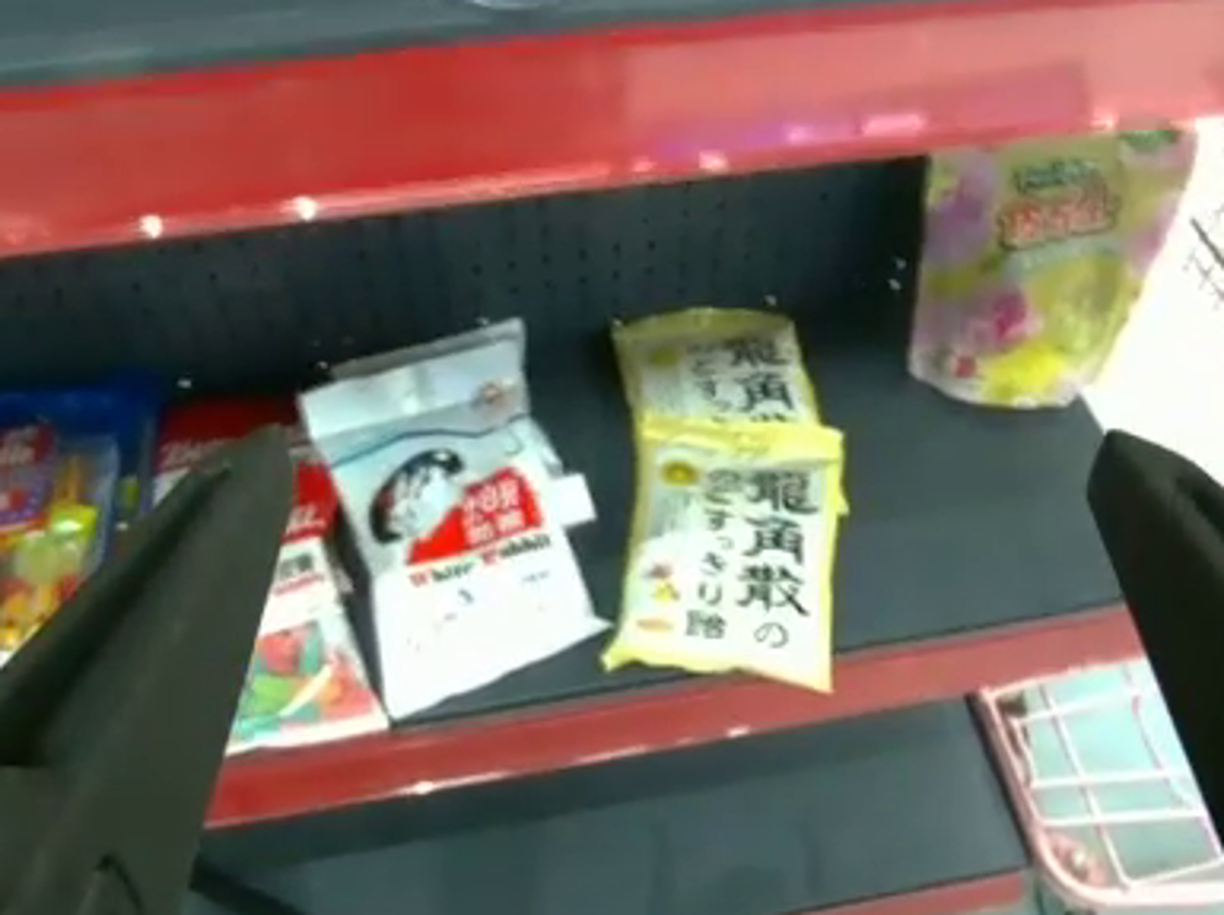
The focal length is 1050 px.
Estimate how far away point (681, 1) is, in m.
0.28
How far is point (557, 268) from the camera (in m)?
0.74
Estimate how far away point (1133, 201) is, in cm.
68.0
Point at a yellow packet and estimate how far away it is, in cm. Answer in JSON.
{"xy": [742, 481], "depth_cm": 68.4}
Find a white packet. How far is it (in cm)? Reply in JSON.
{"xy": [414, 430], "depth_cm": 66.7}
